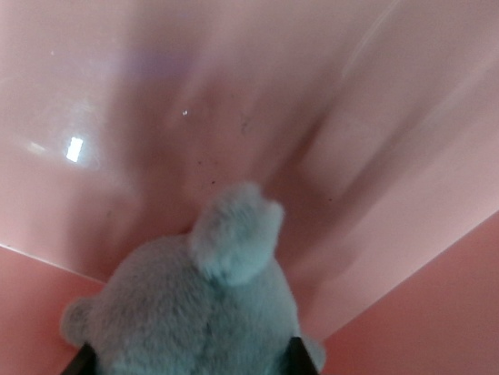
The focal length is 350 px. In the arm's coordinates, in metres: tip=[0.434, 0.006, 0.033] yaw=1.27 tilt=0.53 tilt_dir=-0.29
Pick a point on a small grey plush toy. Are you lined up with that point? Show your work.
Small grey plush toy: pixel (191, 325)
Going straight down, the gripper lands at: (197, 282)
Offset right in the image ≈ 0.000 m
Offset up in the image ≈ 0.039 m, after correcting for the viewing angle (in raw pixels, the point is below the landing spot)
Image right, in the arm's axes = (cos(yaw), sin(yaw)) = (cos(1.27), sin(1.27)) = (0.296, 0.955)
Image up, in the arm's axes = (-sin(yaw), cos(yaw)) = (-0.955, 0.296)
Move = offset right · image right + offset up · image up = 0.000 · (0.296, 0.955) + 0.039 · (-0.955, 0.296) = (-0.037, 0.012) m
Target = tip + move = (0.434, 0.006) + (-0.037, 0.012) = (0.397, 0.018) m
Distance to move = √((-0.037)² + 0.012²) = 0.039 m
Lined up (within 0.02 m)? 0.039 ≥ 0.02, so no
